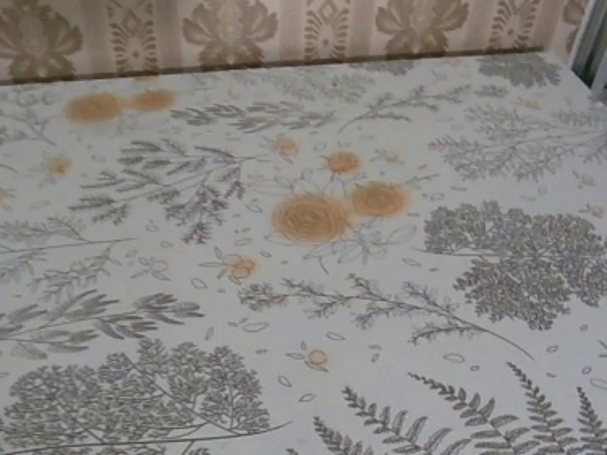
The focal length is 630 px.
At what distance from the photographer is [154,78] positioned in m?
0.457

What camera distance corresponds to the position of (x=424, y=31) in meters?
0.496

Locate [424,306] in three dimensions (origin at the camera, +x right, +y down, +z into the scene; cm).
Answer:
(5.6, 3.7, 30.1)

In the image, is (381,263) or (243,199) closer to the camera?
(381,263)

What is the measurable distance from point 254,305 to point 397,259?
7.8 cm

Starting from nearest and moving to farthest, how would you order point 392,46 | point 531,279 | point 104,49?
point 531,279, point 104,49, point 392,46

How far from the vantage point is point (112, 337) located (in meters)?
0.276

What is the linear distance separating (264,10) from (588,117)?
0.230 meters

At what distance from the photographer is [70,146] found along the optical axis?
388 millimetres

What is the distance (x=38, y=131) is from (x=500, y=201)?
0.288m

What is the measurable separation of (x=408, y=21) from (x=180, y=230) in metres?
0.261

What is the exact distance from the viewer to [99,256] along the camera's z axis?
1.035ft

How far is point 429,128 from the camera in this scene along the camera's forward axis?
419mm

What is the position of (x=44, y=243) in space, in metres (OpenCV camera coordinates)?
(-0.136, 0.008, 0.321)

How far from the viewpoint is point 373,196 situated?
362mm

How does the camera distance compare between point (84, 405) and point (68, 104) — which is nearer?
point (84, 405)

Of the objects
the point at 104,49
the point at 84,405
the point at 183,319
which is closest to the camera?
the point at 84,405

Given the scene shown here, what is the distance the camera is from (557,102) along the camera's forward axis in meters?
0.449

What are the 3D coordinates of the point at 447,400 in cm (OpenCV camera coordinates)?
(5.8, 7.1, 26.2)

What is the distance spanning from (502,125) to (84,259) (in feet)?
0.902

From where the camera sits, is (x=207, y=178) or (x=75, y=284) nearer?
(x=75, y=284)

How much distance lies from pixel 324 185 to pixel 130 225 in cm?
11.2

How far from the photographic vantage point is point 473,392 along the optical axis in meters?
0.266
